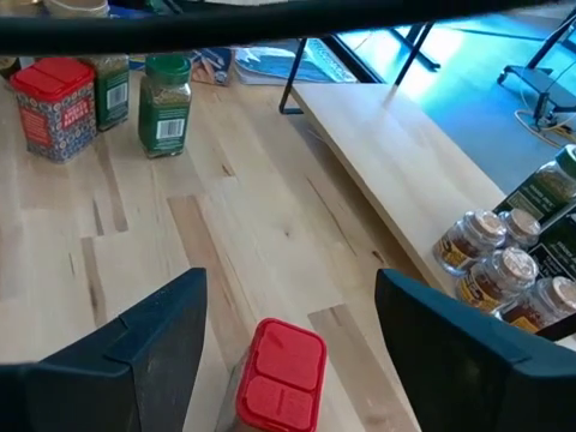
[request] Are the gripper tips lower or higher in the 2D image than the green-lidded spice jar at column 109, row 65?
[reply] In the 2D image, the gripper tips appear lower than the green-lidded spice jar at column 109, row 65.
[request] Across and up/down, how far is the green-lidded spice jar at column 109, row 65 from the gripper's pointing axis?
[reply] The sideways and vertical offset from the gripper's axis to the green-lidded spice jar at column 109, row 65 is 16.0 centimetres to the left and 6.3 centimetres up.
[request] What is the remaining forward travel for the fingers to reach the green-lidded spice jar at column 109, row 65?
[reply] I'd say 32.1 centimetres.
